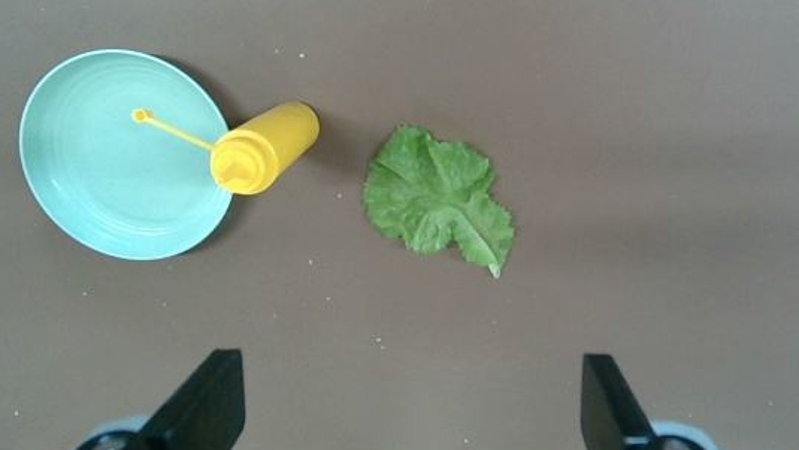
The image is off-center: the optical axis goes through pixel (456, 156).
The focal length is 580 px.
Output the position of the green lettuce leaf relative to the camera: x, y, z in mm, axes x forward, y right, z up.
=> (548, -27, -40)
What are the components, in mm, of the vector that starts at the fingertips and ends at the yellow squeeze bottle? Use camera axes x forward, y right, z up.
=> (232, -129, 61)
